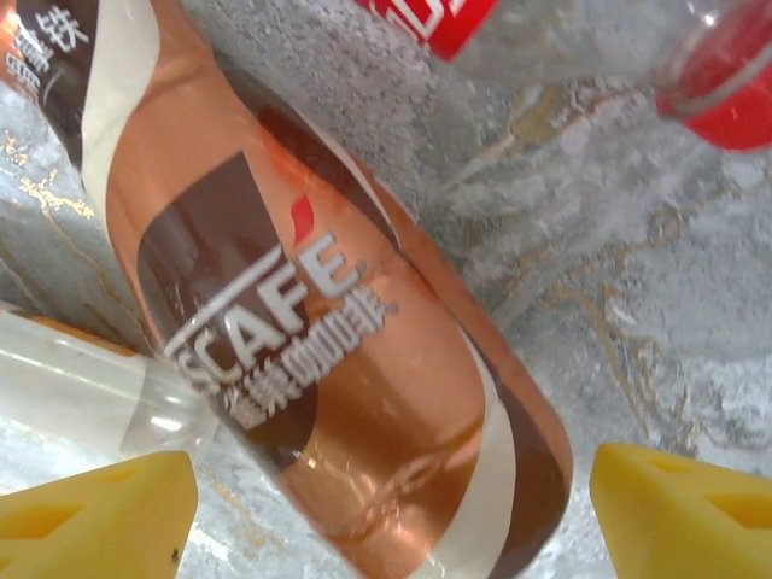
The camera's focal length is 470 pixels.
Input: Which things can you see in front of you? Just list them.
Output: Brown coffee bottle, clear bottle with red label and cap, clear container with a pale label, yellow gripper fingers, marbled surface
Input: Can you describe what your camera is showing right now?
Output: A brown Nescafé coffee bottle lies on a grey marbled surface between my yellow gripper fingers, with parts of two clear containers, one with red on it, beside it.
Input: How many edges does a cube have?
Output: A cube has twelve edges.
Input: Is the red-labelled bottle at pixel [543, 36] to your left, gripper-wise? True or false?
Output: false
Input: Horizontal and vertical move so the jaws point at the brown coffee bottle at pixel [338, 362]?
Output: 0.9 centimetres to the left, then 2.9 centimetres up
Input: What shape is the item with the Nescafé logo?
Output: A long, rounded bottle shape
